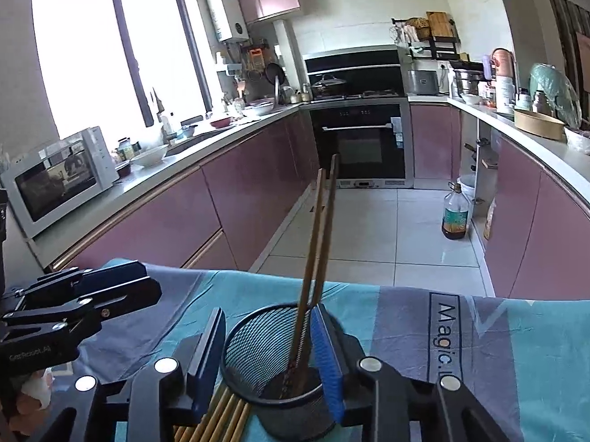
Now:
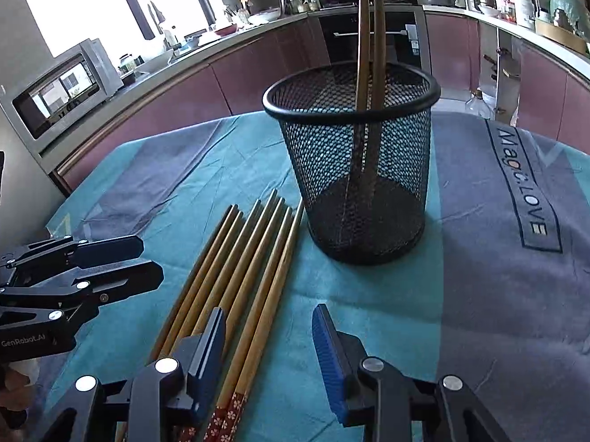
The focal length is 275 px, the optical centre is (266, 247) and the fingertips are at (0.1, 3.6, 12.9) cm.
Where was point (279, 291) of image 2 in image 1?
out of view
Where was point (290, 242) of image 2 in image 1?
[241, 419]
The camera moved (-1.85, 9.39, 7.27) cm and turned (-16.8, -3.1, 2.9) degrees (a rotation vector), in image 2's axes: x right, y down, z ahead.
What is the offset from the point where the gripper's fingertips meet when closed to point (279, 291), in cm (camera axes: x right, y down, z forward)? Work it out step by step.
In image 1: out of view, so can't triangulate
Depth by eye ≈ 15.9 cm
Right of the camera = (x − centre x) × depth ÷ focal length = (279 − 266) × 15.9 ÷ 275 = 0.8 cm
Down from the camera = (y − centre y) × depth ÷ focal length = (291 − 247) × 15.9 ÷ 275 = 2.5 cm
From the fingertips = (right, down, depth) − fingertips = (0.8, 2.5, 15.9) − (0.1, 3.6, 12.9) = (0.7, -1.1, 3.0) cm
Would closing now pinch that exact spot? no
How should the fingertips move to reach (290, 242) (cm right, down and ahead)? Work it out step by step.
In image 1: (241, 419)
Lens distortion: too large to triangulate
Depth by eye ≈ 17.9 cm
Right of the camera = (x − centre x) × depth ÷ focal length = (290 − 266) × 17.9 ÷ 275 = 1.6 cm
Down from the camera = (y − centre y) × depth ÷ focal length = (242 − 247) × 17.9 ÷ 275 = -0.3 cm
From the fingertips = (right, down, depth) − fingertips = (1.6, -0.3, 17.9) − (0.1, 3.6, 12.9) = (1.5, -3.9, 5.0) cm
Would closing now pinch that exact spot? no
